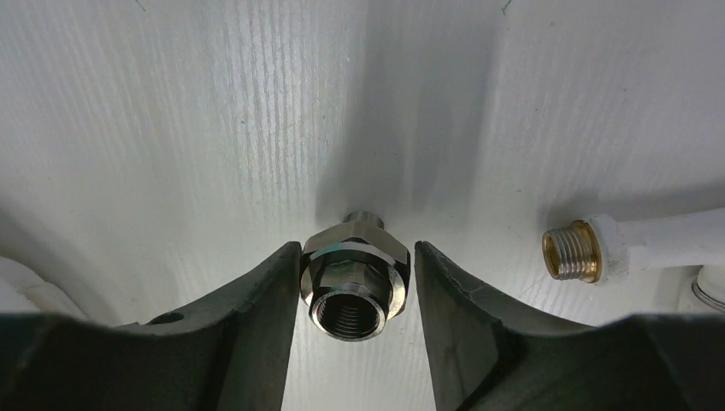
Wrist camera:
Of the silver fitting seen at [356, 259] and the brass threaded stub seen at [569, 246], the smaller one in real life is the brass threaded stub.
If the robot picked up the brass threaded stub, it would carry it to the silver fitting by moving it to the left in the frame.
